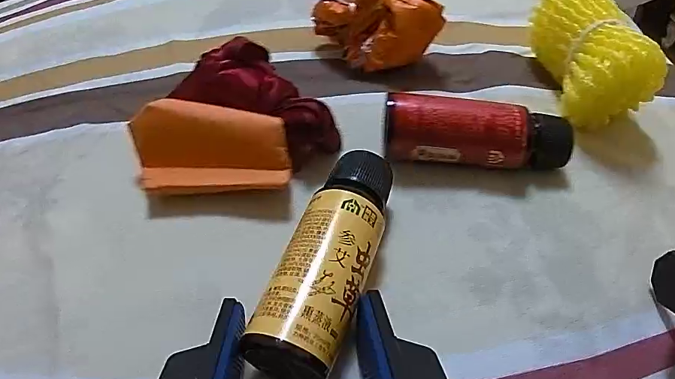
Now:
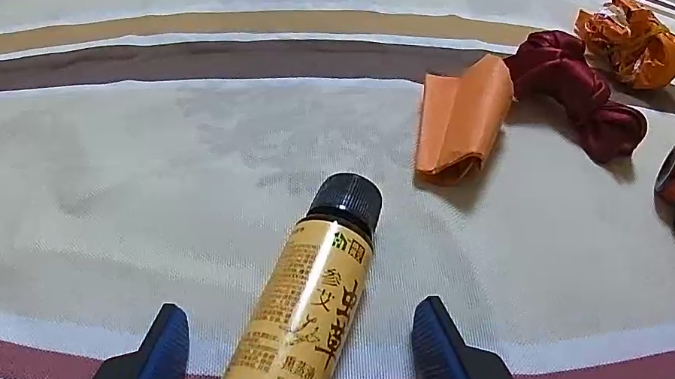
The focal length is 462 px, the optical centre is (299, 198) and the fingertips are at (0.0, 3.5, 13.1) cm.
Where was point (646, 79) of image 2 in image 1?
[378, 58]
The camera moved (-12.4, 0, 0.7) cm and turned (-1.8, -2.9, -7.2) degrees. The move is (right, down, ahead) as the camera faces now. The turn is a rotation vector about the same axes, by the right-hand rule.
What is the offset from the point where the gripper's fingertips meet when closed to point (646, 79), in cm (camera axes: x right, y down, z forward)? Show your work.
Same point in image 1: (378, 58)
Lens distortion: too large to triangulate
Depth ~ 17.9 cm
Right of the camera ~ 17.5 cm
Down from the camera ~ -6.0 cm
Offset = (right, down, depth) - fingertips = (17.5, -6.0, 17.9) - (0.0, 3.5, 13.1) = (17.5, -9.5, 4.8) cm
Between the fingers? no
